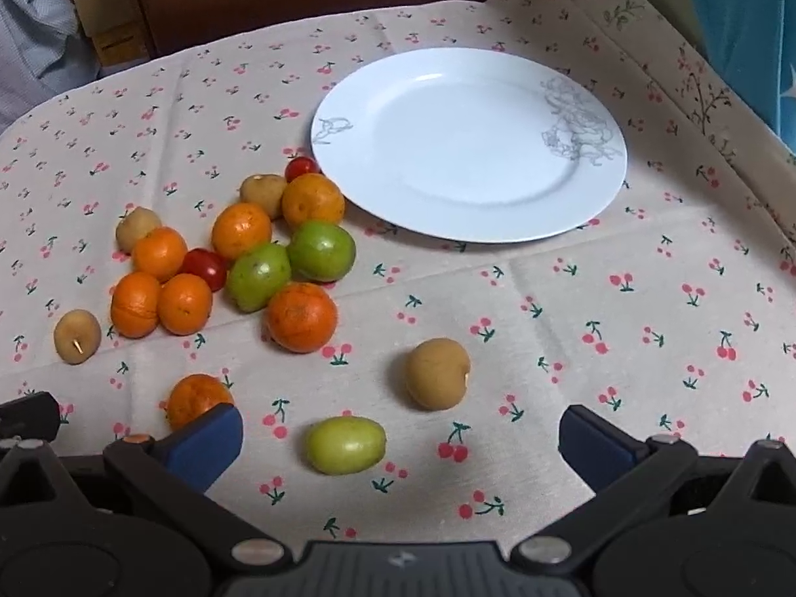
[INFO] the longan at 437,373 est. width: 1.1 inches
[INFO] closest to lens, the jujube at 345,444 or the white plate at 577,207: the jujube
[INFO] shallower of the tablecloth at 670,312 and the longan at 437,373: the longan
